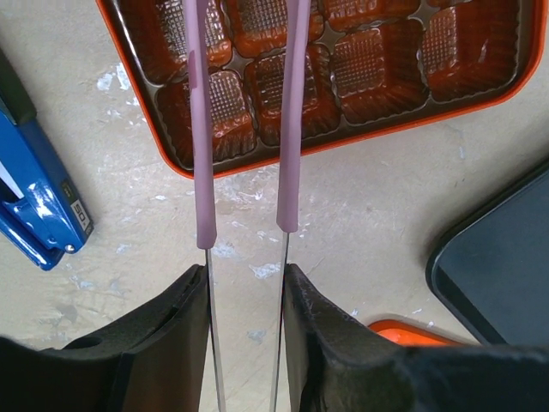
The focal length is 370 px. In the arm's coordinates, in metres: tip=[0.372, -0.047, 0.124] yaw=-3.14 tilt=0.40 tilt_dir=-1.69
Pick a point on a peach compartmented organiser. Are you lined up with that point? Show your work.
Peach compartmented organiser: pixel (416, 62)
Spot straight below the gripper: (245, 176)
Gap right in the image ≈ 0.085 m
Gap up in the image ≈ 0.076 m
Image right, in the arm's axes = (cos(yaw), sin(yaw)) = (cos(-3.14), sin(-3.14)) = (-1.000, -0.002)
Image up, in the arm's axes = (-sin(yaw), cos(yaw)) = (0.002, -1.000)
Move = gap right · image right + gap up · image up = 0.085 · (-1.000, -0.002) + 0.076 · (0.002, -1.000) = (-0.085, -0.076) m
Goal = tip + move = (0.372, -0.047) + (-0.085, -0.076) = (0.287, -0.123) m
Length of the move = √((-0.085)² + (-0.076)²) = 0.114 m
Lined up (within 0.02 m)? 0.114 ≥ 0.02, so no
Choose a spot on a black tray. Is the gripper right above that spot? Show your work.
Black tray: pixel (527, 262)
Spot straight below the gripper: (245, 176)
Gap right in the image ≈ 0.225 m
Gap up in the image ≈ -0.073 m
Image right, in the arm's axes = (cos(yaw), sin(yaw)) = (cos(-3.14), sin(-3.14)) = (-1.000, -0.002)
Image up, in the arm's axes = (-sin(yaw), cos(yaw)) = (0.002, -1.000)
Move = gap right · image right + gap up · image up = 0.225 · (-1.000, -0.002) + (-0.073) · (0.002, -1.000) = (-0.225, 0.073) m
Goal = tip + move = (0.372, -0.047) + (-0.225, 0.073) = (0.147, 0.026) m
Length of the move = √((-0.225)² + 0.073²) = 0.237 m
Lined up (within 0.02 m)? 0.237 ≥ 0.02, so no
